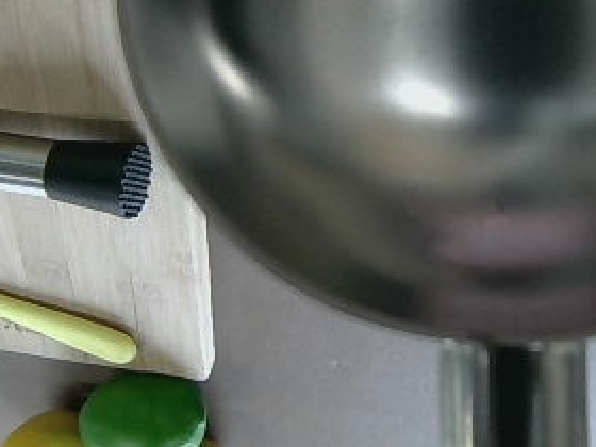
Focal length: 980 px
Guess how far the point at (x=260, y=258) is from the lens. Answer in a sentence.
The point at (x=260, y=258) appears at a camera distance of 0.132 metres.

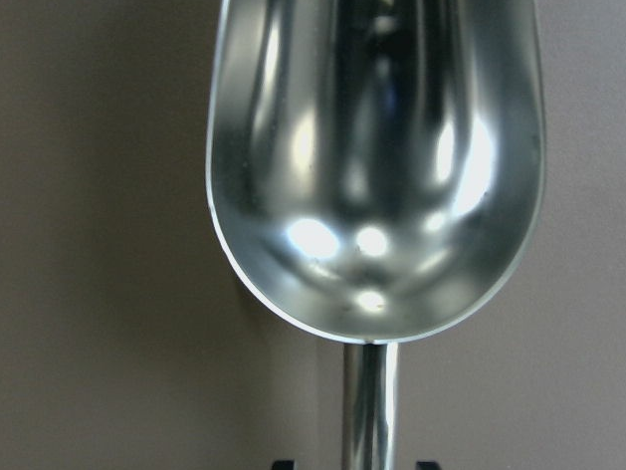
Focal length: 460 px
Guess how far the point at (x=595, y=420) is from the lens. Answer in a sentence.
The point at (x=595, y=420) appears at a camera distance of 0.205 metres.

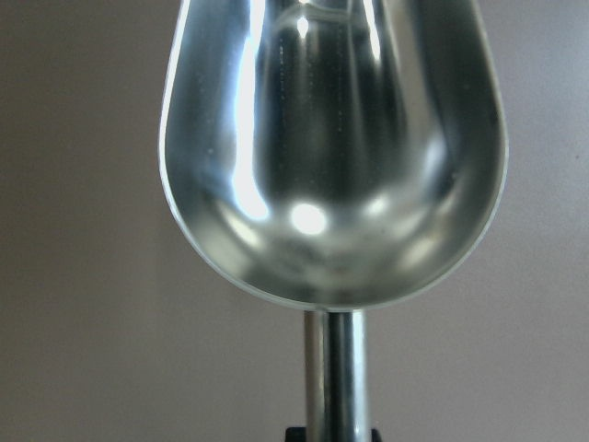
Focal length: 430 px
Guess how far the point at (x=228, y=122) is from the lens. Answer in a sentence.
The point at (x=228, y=122) appears at a camera distance of 0.138 metres.

